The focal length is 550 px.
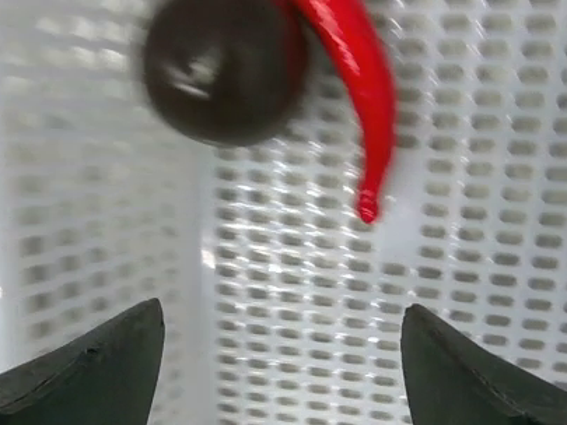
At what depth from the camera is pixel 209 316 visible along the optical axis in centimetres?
27.5

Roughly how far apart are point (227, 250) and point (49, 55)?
0.386 feet

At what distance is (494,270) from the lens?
23.6cm

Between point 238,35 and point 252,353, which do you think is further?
point 252,353

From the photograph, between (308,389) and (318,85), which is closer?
(318,85)

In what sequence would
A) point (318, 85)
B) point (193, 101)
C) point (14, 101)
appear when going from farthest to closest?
point (318, 85), point (193, 101), point (14, 101)

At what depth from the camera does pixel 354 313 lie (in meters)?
0.256

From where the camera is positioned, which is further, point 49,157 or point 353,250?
point 353,250

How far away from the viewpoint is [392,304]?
0.250 m

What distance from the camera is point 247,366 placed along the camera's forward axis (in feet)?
0.905

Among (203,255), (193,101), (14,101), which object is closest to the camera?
(14,101)

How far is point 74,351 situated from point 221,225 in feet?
0.522

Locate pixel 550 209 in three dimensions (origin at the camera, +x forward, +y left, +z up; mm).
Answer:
(226, -111, 1)

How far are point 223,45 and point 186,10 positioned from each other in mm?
17

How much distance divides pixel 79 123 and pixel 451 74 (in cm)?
14.5

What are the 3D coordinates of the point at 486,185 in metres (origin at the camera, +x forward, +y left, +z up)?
(0.230, -0.085, 0.011)

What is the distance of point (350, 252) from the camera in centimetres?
25.0

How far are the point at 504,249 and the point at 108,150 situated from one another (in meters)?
0.168

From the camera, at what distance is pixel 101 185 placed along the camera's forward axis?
0.212 meters

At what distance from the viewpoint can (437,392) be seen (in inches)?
4.24

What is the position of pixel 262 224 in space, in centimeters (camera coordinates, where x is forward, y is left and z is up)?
(25.8, 1.0, -0.6)

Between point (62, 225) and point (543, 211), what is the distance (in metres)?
0.190

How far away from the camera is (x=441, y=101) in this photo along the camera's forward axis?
0.228 metres
